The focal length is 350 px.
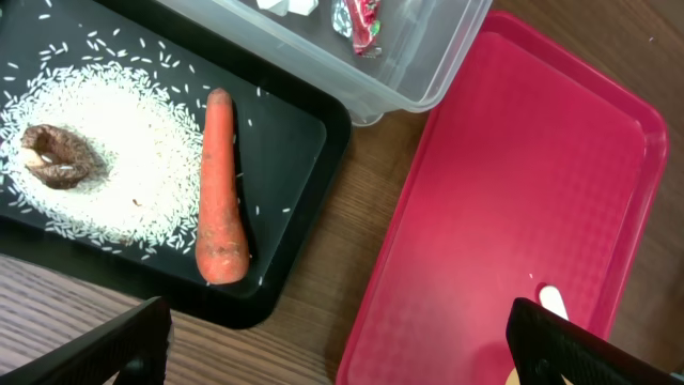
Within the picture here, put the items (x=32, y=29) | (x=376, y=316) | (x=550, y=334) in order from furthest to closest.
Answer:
(x=376, y=316), (x=32, y=29), (x=550, y=334)

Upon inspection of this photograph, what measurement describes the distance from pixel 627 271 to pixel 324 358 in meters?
0.356

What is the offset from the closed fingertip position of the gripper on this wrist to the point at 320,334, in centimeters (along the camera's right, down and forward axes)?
(-2.0, 9.2, 21.5)

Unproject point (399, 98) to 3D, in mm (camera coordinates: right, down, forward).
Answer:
(34, -58, 212)

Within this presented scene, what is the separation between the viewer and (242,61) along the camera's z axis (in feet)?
0.856

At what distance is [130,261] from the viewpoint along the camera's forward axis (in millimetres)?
261

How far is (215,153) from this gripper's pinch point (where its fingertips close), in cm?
19.6

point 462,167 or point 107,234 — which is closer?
point 107,234

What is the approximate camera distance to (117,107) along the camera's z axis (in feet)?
0.833

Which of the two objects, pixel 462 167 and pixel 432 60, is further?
pixel 462 167

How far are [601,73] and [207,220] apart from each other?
1.437 feet

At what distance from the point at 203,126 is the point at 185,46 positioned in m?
0.062

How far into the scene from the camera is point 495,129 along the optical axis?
34.8 centimetres

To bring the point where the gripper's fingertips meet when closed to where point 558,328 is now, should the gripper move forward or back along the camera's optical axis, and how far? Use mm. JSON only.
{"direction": "back", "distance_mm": 21}

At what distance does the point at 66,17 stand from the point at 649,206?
58.8 centimetres

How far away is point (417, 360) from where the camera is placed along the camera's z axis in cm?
33.7

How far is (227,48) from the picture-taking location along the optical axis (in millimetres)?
252

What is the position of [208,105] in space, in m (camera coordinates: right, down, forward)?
(-0.102, -0.067, 0.262)

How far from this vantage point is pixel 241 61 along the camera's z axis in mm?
261

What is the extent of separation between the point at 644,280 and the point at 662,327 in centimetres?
7.2

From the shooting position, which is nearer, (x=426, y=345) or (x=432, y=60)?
(x=432, y=60)

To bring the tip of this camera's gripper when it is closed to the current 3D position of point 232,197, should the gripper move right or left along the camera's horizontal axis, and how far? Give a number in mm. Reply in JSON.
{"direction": "left", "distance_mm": 81}

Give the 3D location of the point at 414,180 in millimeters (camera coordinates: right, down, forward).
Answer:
(67, -12, 326)

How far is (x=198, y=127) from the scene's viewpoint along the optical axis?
27.0 centimetres

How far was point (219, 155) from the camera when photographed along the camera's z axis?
257 mm

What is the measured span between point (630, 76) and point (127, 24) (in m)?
0.513

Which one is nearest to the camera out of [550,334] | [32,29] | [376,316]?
[550,334]
